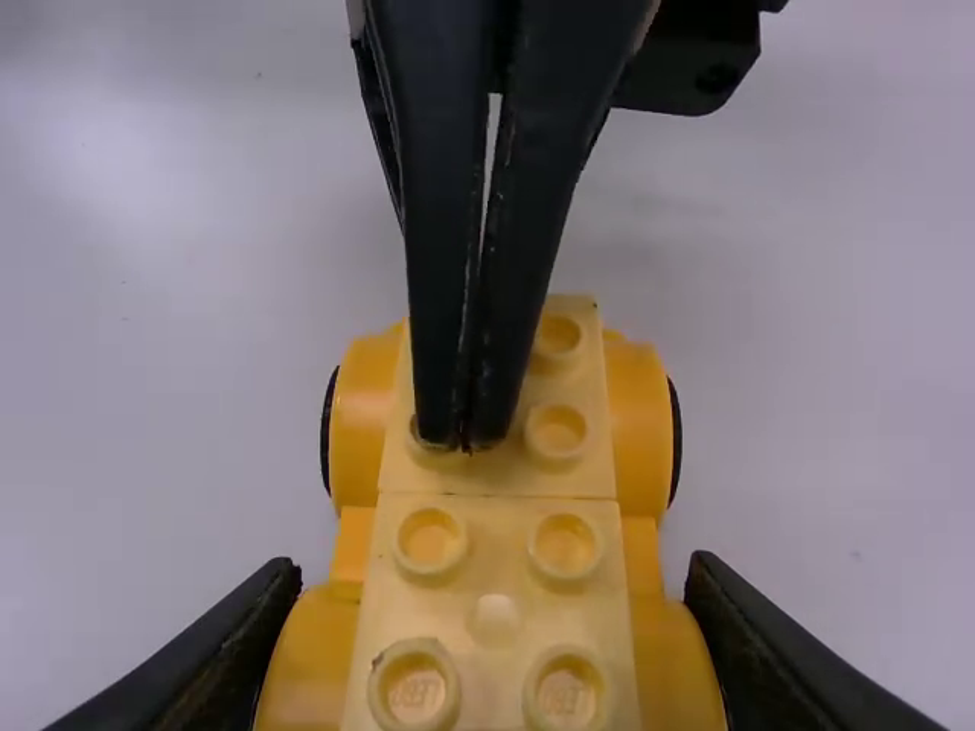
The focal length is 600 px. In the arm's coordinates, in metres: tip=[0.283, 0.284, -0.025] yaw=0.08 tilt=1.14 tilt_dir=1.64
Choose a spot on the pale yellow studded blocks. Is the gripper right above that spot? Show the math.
Pale yellow studded blocks: at (498, 580)
Spot straight below the gripper: (493, 591)
Error right in the picture ≈ 0.000 m
Error up in the picture ≈ -0.009 m
Picture right, in the arm's axes = (cos(yaw), sin(yaw)) = (cos(0.08), sin(0.08)) = (0.997, 0.080)
Picture up, in the arm's axes = (-sin(yaw), cos(yaw)) = (-0.080, 0.997)
Move = error right * picture right + error up * picture up = 0.000 * (0.997, 0.080) + (-0.009) * (-0.080, 0.997) = (0.001, -0.009) m
Target = tip + move = (0.283, 0.284) + (0.001, -0.009) = (0.284, 0.275) m
Distance to move = sqrt(0.001^2 + (-0.009)^2) = 0.009 m
Lined up (within 0.02 m)? 0.009 < 0.02, so yes
